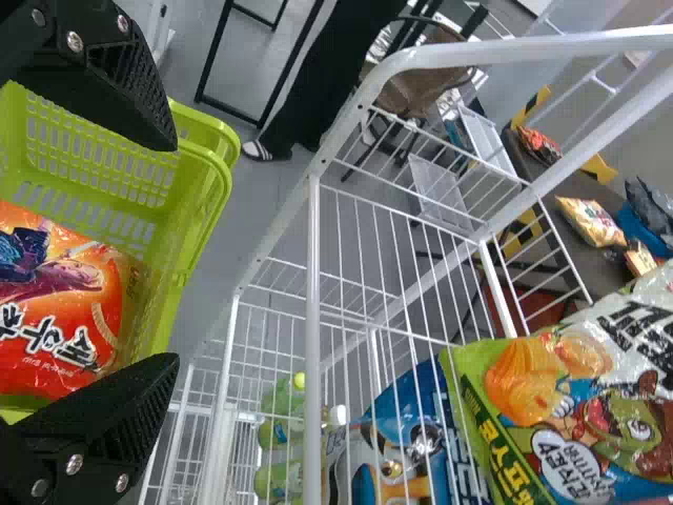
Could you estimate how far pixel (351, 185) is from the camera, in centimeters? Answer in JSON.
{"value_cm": 225.6}
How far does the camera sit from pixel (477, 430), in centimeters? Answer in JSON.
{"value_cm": 34.4}
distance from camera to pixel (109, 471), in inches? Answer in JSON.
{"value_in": 4.8}
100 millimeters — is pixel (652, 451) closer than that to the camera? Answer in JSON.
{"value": false}
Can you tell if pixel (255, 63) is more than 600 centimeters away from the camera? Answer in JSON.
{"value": false}
